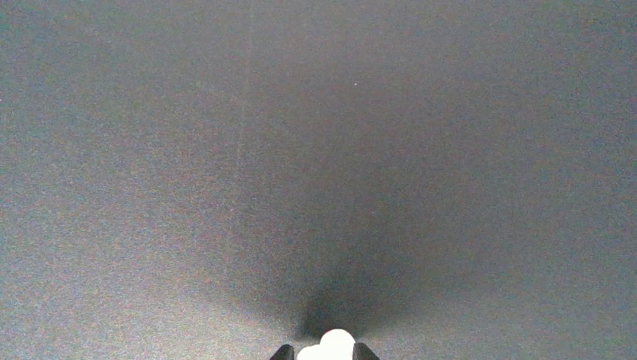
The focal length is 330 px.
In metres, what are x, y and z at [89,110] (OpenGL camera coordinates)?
(-0.086, 0.027, -0.123)

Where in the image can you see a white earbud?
[329,346]

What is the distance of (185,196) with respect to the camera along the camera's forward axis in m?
0.121

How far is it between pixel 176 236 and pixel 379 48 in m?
0.105

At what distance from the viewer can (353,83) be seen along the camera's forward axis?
0.411 feet

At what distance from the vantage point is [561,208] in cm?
12.4

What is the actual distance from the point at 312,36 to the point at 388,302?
10.5 cm

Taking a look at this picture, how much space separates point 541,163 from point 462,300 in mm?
61

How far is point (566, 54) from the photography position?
128mm

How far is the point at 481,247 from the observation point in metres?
0.122

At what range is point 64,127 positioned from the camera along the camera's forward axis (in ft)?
0.402

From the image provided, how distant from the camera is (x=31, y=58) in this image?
0.408 ft

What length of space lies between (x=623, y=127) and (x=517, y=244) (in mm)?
64

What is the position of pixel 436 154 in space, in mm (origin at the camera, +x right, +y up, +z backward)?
(47, 10, -124)

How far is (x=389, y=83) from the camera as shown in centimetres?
12.6
